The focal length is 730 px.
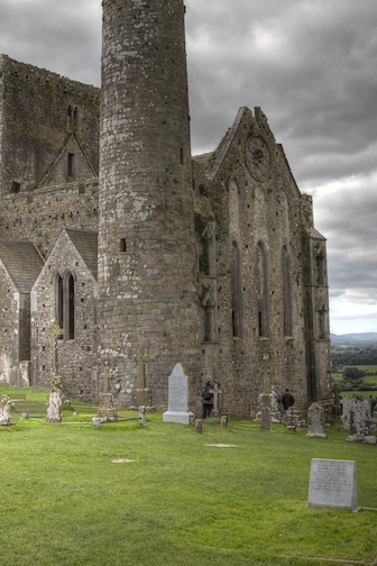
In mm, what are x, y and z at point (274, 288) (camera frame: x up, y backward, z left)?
(-251, -37989, -4461)

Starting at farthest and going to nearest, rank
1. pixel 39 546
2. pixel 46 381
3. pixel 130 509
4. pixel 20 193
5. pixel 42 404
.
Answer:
pixel 20 193 → pixel 46 381 → pixel 42 404 → pixel 130 509 → pixel 39 546

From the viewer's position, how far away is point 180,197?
27.7 metres

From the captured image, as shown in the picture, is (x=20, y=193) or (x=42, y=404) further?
(x=20, y=193)

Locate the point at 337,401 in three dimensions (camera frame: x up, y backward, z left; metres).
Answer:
(-6.40, -40.00, -8.07)

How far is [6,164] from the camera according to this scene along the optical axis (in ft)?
134

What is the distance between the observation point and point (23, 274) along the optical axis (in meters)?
34.7

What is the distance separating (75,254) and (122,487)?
1943 cm

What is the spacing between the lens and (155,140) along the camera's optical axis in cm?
2741

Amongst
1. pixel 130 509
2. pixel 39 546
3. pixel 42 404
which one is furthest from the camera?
pixel 42 404

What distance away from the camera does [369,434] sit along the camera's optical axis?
2545 cm

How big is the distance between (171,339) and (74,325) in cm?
601

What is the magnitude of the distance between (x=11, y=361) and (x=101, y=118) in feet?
38.6

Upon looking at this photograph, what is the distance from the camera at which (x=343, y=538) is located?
10.2 meters

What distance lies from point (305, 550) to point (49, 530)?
3413mm

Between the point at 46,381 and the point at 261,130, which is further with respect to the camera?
the point at 261,130

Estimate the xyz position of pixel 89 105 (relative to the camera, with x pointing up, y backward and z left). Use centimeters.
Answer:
(1118, -4555, 625)

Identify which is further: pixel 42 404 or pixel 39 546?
pixel 42 404

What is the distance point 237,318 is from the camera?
1391 inches

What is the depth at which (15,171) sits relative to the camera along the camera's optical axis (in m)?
41.1

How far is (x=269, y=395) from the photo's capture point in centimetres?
2781

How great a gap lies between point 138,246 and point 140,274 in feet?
3.43

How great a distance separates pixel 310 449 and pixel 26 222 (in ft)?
75.9
